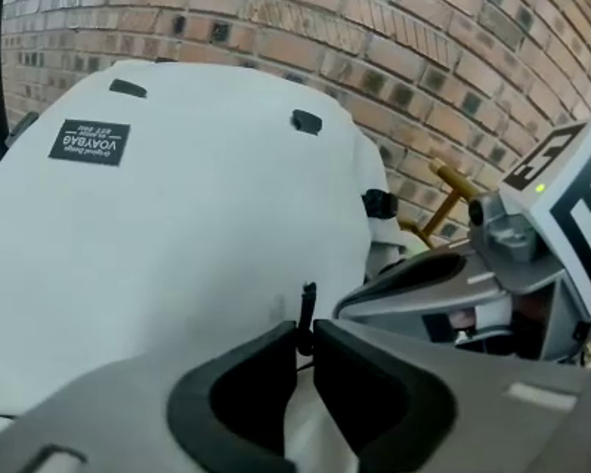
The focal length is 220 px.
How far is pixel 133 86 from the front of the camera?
0.441ft

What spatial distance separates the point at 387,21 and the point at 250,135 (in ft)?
1.272

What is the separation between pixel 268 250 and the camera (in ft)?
0.426

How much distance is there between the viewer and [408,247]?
0.764 feet

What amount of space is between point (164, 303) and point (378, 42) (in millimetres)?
488

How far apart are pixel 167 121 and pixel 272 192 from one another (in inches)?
3.41

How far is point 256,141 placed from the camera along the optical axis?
6.04 inches

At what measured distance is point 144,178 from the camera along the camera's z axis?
4.20 inches

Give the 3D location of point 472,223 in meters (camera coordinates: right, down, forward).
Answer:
(0.121, -0.006, 0.128)

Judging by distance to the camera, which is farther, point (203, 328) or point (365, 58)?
point (365, 58)

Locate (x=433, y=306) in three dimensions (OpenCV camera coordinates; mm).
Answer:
(70, 37, 101)

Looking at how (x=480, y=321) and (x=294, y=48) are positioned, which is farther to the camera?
(x=294, y=48)

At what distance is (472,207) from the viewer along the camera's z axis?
0.123 metres

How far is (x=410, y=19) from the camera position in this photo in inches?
10.40

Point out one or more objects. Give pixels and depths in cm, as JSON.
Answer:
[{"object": "bag", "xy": [172, 240], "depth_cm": 10.6}]

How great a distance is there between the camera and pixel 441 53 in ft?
0.956

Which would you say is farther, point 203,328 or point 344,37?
point 344,37

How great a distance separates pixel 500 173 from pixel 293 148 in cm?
57.3
